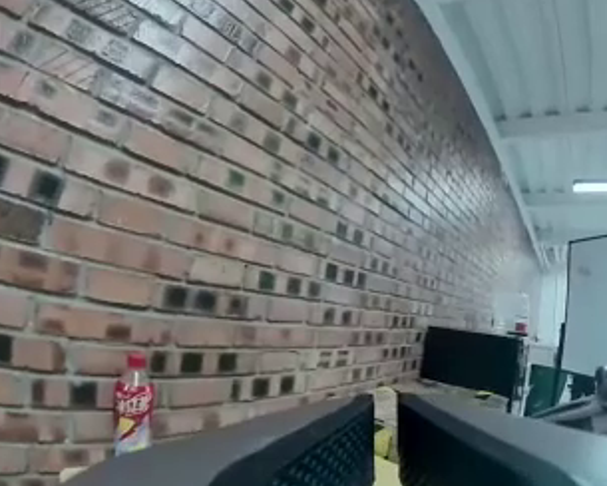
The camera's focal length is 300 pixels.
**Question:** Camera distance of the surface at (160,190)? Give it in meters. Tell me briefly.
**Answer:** The range from the camera to the surface at (160,190) is 0.51 meters.

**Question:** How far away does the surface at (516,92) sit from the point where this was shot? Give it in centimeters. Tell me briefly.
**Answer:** The depth of the surface at (516,92) is 185 centimeters.

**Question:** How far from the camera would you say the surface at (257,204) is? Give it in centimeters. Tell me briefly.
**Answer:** The distance between the lens and the surface at (257,204) is 64 centimeters.

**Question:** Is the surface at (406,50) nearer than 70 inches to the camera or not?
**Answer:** yes

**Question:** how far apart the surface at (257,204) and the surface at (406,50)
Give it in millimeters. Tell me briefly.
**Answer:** The surface at (257,204) and the surface at (406,50) sit about 909 millimeters from each other.

